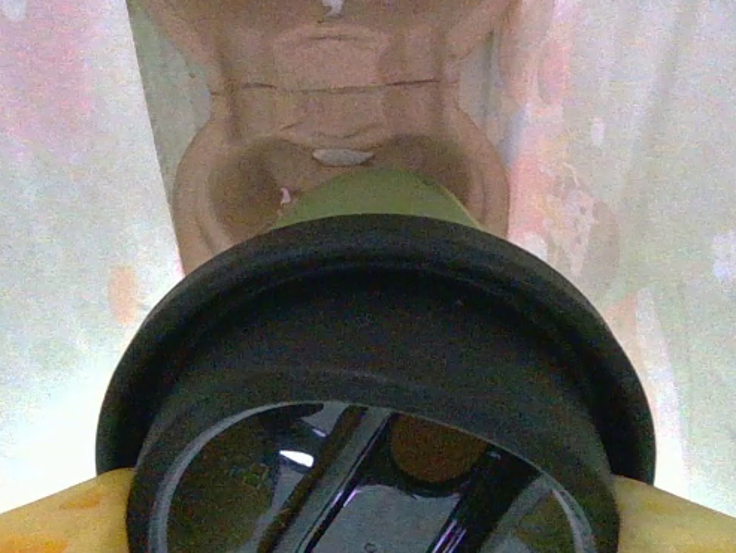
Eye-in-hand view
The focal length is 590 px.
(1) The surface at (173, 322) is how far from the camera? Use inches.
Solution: ~3.3 in
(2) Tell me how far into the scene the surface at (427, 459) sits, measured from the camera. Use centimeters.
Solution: ~8.0 cm
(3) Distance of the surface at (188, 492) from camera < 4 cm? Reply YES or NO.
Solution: NO
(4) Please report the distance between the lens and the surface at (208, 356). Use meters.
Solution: ~0.080 m
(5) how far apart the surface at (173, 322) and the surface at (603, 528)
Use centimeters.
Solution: ~6.6 cm
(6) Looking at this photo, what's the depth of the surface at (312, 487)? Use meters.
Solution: ~0.081 m
